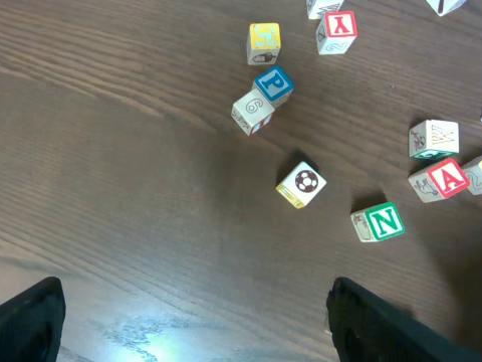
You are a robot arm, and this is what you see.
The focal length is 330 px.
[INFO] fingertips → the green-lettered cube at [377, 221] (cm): 25.9
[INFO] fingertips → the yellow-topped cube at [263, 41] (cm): 30.6
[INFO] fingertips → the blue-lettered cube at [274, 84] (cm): 27.5
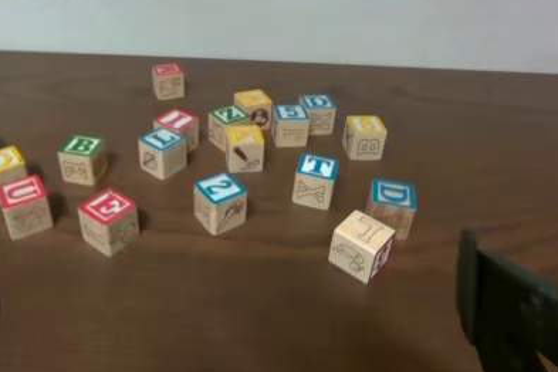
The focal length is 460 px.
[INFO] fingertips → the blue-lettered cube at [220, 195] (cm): 23.6
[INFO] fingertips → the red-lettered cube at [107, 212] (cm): 23.4
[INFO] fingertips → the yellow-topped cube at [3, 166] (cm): 31.0
